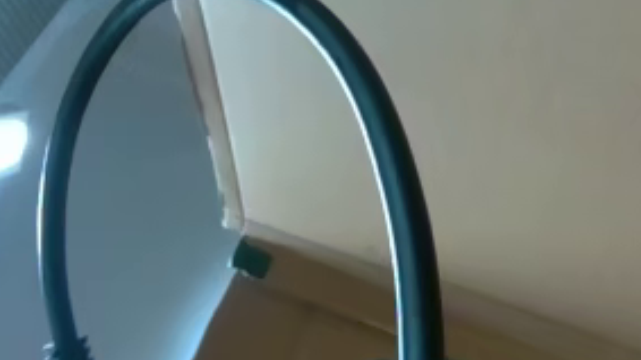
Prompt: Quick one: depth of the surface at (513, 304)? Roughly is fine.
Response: 106 centimeters

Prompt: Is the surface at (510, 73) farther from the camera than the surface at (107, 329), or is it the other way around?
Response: the surface at (107, 329)

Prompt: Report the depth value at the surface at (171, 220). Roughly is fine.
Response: 246 centimeters

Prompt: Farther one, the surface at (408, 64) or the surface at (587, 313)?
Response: the surface at (587, 313)

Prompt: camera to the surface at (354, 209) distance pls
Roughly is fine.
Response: 100 centimeters

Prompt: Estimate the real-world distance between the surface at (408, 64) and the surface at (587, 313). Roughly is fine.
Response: 49 centimeters

